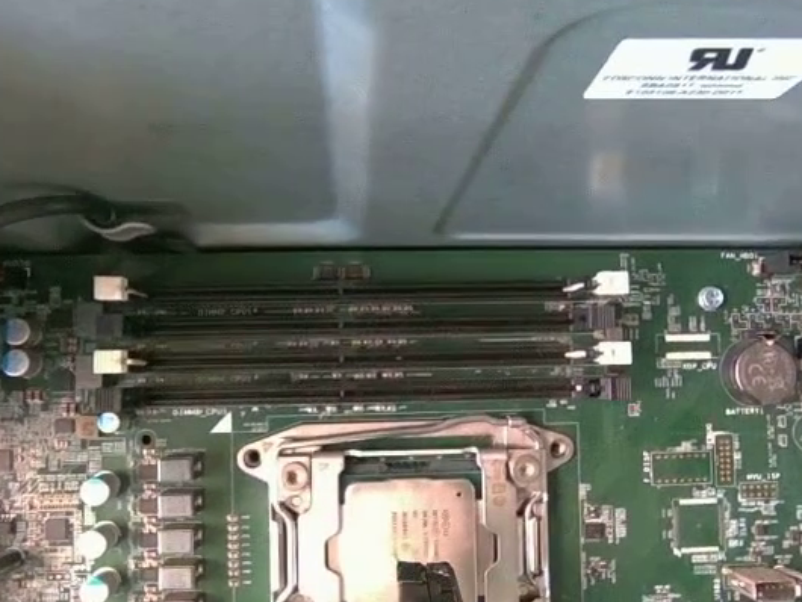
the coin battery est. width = 0.024 meters
